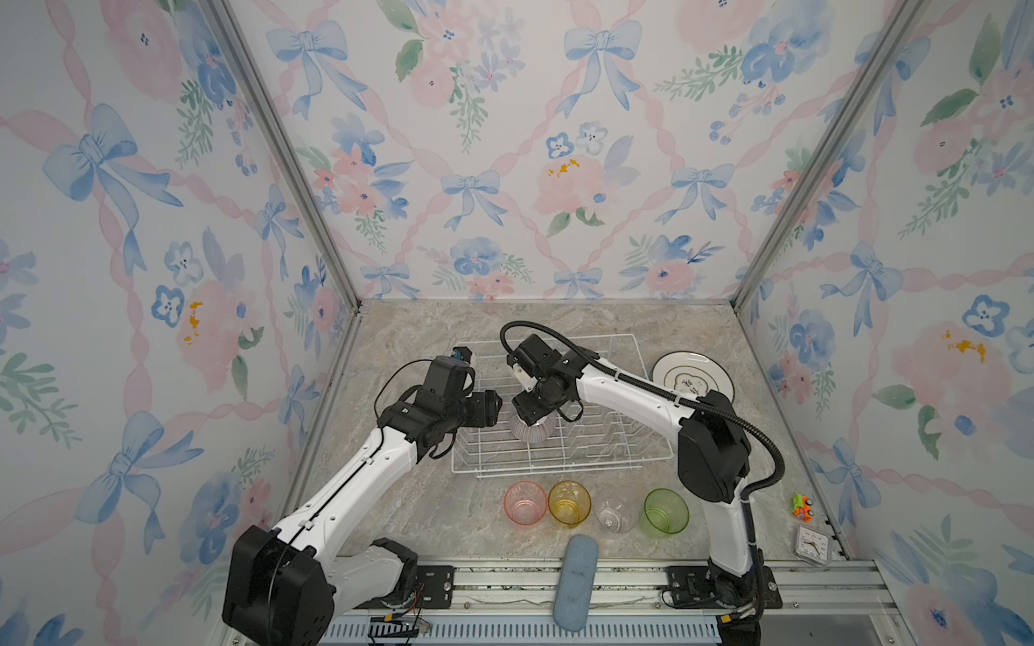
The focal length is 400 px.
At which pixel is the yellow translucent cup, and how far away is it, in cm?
(569, 501), 84.9 cm
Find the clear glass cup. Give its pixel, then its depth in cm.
(617, 513), 83.4 cm
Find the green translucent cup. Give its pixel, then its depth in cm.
(665, 512), 83.7 cm
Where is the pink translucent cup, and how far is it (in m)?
(525, 502), 0.853 m
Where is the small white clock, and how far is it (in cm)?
(805, 545), 78.9 cm
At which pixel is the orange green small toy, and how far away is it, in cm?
(801, 504), 83.2 cm
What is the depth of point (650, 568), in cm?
78.9
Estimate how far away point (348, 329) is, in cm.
122.6
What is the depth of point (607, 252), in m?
1.130
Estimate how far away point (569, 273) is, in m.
1.196
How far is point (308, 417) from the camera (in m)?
1.031
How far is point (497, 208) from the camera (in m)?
1.031
